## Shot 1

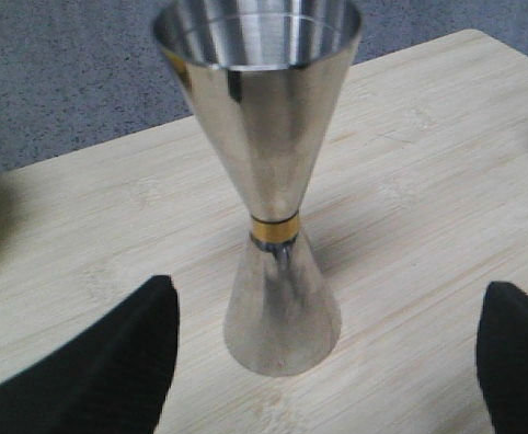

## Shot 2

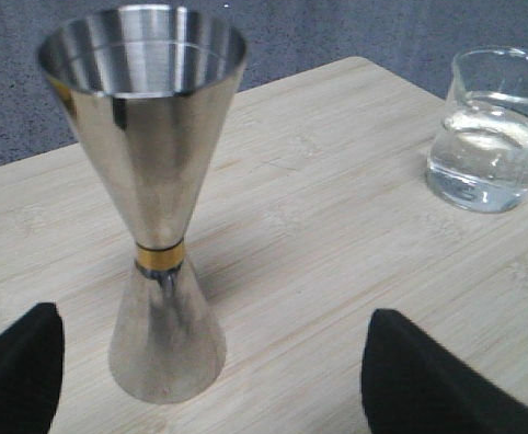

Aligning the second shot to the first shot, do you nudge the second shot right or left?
right
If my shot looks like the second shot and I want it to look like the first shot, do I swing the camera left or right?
left
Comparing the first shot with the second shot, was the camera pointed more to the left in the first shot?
yes
